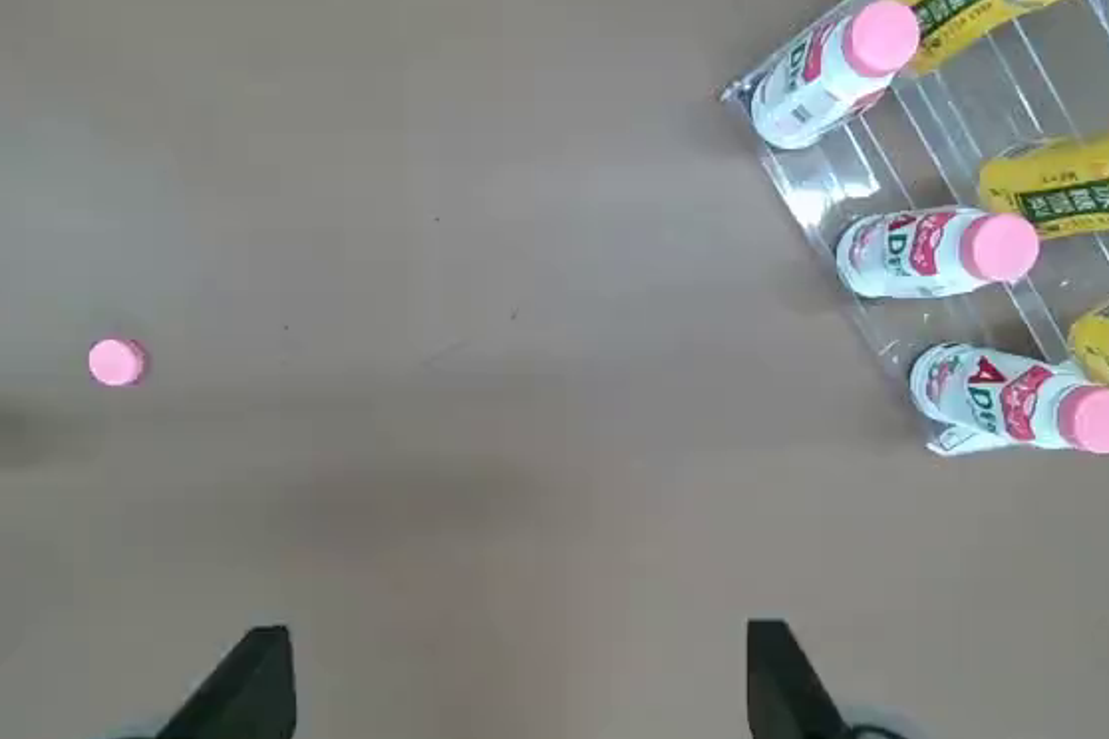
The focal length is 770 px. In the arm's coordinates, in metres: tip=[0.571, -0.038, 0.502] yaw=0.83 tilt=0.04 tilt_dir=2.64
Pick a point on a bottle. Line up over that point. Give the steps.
Bottle: at (1024, 400)
Where the gripper would land: (566, 376)
Offset right in the image ≈ 0.296 m
Offset up in the image ≈ -0.002 m
Image right, in the arm's axes = (cos(yaw), sin(yaw)) = (cos(0.83), sin(0.83)) = (0.675, 0.738)
Image up, in the arm's axes = (-sin(yaw), cos(yaw)) = (-0.738, 0.675)
Move = offset right · image right + offset up · image up = 0.296 · (0.675, 0.738) + (-0.002) · (-0.738, 0.675) = (0.201, 0.217) m
New position = tip + move = (0.571, -0.038) + (0.201, 0.217) = (0.772, 0.179) m
Distance to move = √(0.201² + 0.217²) = 0.296 m
Already lined up (within 0.02 m)? 0.296 ≥ 0.02, so no
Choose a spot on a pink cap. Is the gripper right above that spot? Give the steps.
Pink cap: at (881, 38)
Where the gripper would land: (566, 376)
Offset right in the image ≈ 0.183 m
Offset up in the image ≈ 0.211 m
Image right, in the arm's axes = (cos(yaw), sin(yaw)) = (cos(0.83), sin(0.83)) = (0.675, 0.738)
Image up, in the arm's axes = (-sin(yaw), cos(yaw)) = (-0.738, 0.675)
Move = offset right · image right + offset up · image up = 0.183 · (0.675, 0.738) + 0.211 · (-0.738, 0.675) = (-0.032, 0.277) m
New position = tip + move = (0.571, -0.038) + (-0.032, 0.277) = (0.539, 0.239) m
Distance to move = √((-0.032)² + 0.277²) = 0.279 m
Lined up (within 0.02 m)? 0.279 ≥ 0.02, so no
